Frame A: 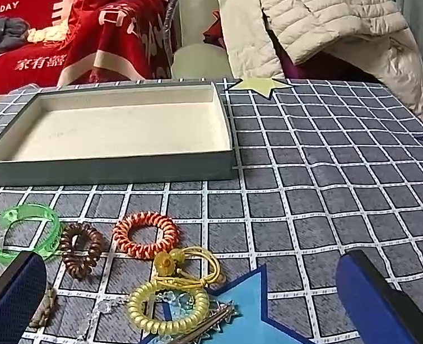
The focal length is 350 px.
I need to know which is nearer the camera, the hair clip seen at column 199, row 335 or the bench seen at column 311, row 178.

the hair clip

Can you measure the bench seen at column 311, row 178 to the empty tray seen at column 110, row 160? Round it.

22 cm

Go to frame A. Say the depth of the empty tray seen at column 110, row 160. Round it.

34 cm

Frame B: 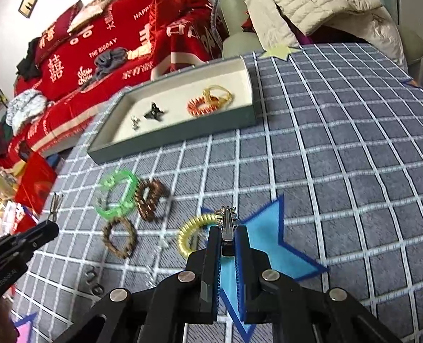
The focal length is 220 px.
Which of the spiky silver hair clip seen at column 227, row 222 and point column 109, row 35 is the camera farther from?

point column 109, row 35

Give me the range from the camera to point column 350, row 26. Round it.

52 cm

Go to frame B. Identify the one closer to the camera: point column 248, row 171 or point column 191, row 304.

point column 191, row 304

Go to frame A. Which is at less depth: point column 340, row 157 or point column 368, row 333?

point column 368, row 333

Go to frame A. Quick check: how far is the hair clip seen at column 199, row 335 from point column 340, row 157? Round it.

28 cm

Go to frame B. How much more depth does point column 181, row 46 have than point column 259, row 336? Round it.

78 cm

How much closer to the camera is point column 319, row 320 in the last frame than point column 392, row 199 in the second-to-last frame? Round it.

28 cm

